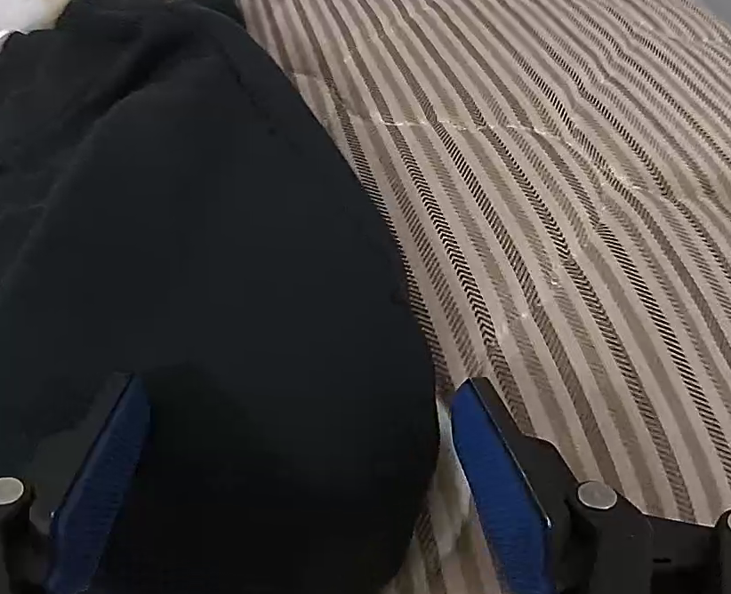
the point at (679, 221) minus the point at (156, 393) depth - 2.5 cm
the black shirt seen at (40, 260) distance from lens - 13.3 cm
estimated depth of the bed seen at (691, 216) - 14.7 cm
